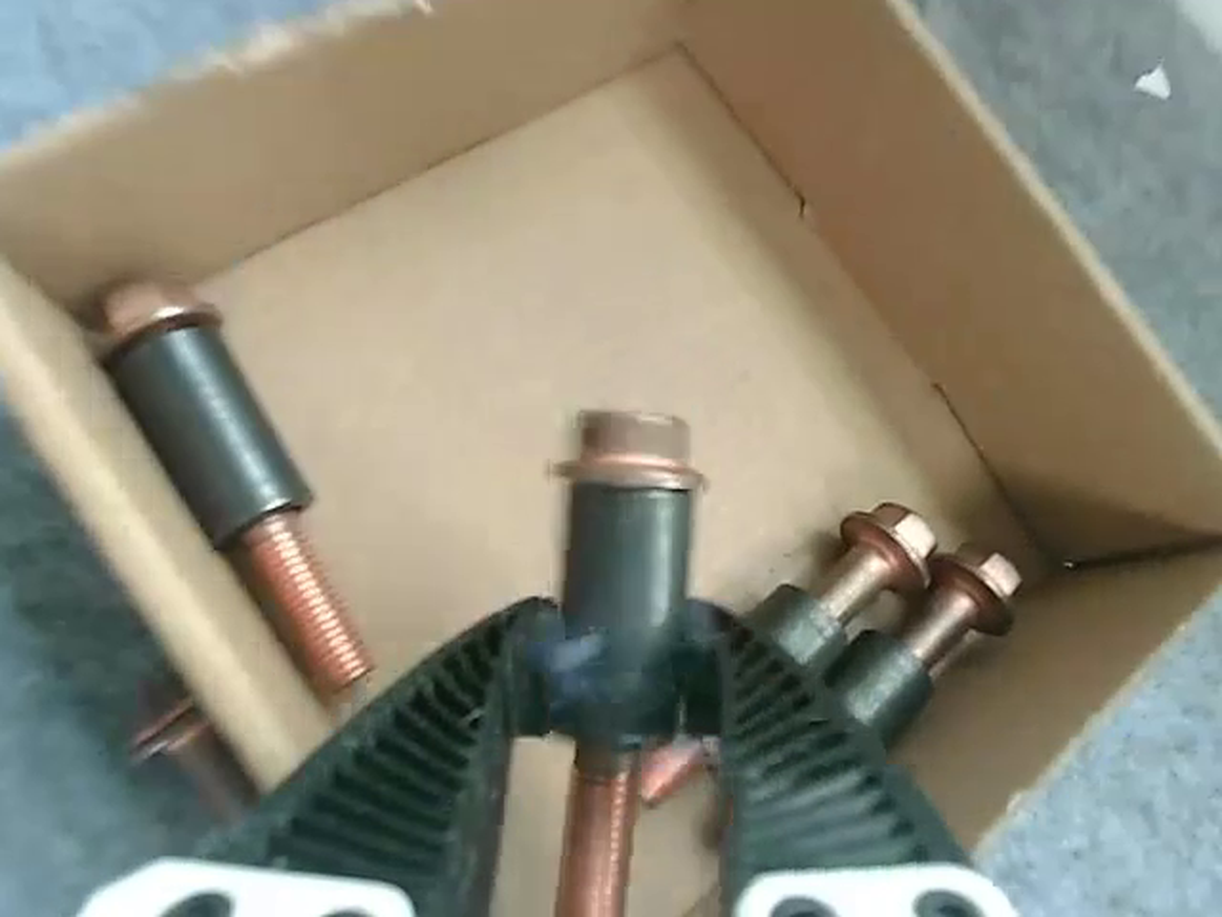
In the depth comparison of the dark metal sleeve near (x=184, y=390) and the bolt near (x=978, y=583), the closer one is the dark metal sleeve.
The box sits 181 millimetres from the camera.
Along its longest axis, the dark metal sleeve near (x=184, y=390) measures 33 millimetres.
